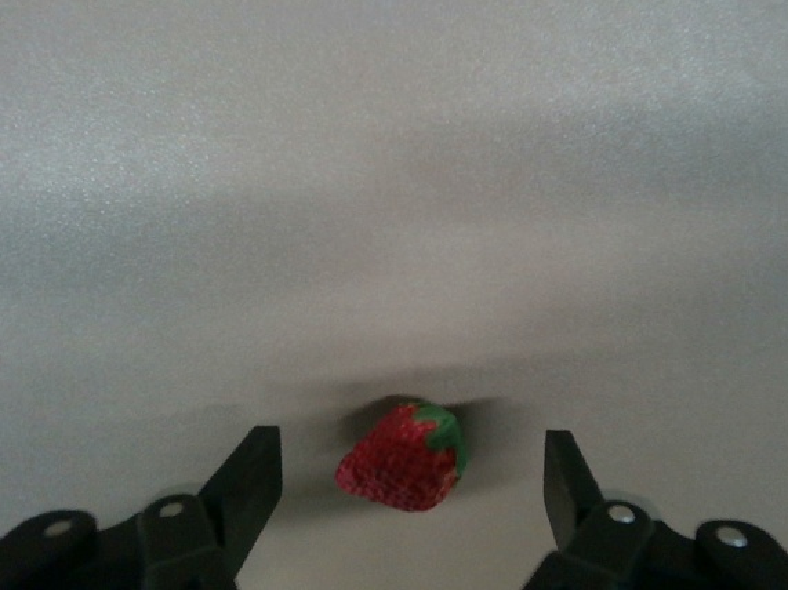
* **the strawberry seen at column 409, row 462 width, estimated (metres):** 0.03
